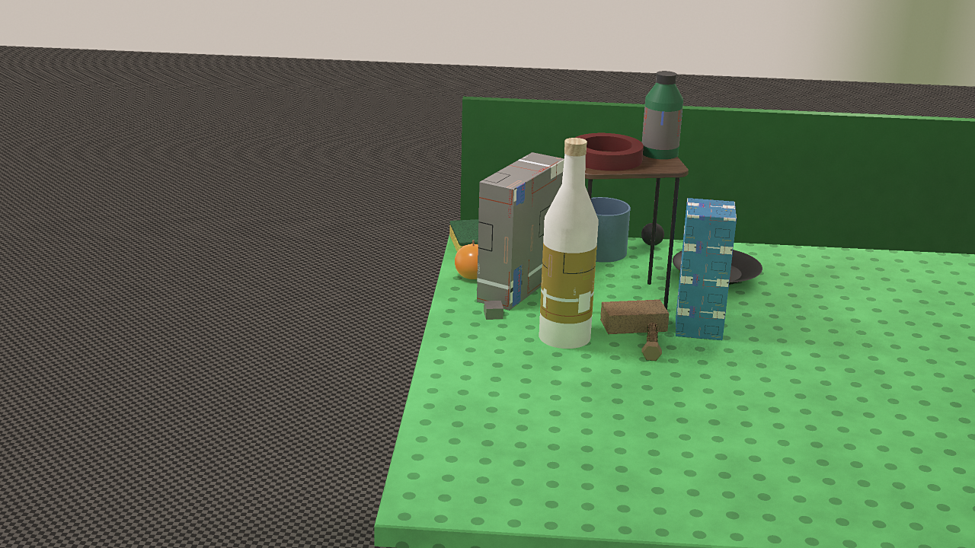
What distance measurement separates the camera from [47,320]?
3600mm

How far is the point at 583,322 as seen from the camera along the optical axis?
1.76m

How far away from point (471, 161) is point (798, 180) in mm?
653

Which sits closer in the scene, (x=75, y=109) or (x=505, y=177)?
(x=505, y=177)

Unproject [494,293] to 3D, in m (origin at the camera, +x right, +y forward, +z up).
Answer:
(0.011, 1.880, -0.030)

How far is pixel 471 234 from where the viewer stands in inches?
82.02

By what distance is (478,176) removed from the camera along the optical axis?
8.137 ft

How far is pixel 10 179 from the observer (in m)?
4.69

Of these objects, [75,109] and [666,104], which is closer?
[666,104]

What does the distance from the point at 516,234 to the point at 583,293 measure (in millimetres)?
161

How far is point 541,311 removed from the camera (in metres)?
1.77

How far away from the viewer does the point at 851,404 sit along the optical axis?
164.0cm

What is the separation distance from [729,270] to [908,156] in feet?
2.74

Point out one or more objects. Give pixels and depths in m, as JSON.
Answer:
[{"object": "box", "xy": [705, 269], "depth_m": 1.762}]

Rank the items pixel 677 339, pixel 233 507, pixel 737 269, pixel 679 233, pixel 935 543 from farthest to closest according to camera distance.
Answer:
pixel 233 507
pixel 679 233
pixel 737 269
pixel 677 339
pixel 935 543

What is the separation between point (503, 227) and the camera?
6.006 feet

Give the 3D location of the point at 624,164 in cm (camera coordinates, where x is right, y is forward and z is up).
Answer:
(20.1, 179.0, 16.1)

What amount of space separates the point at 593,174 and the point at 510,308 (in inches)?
9.96
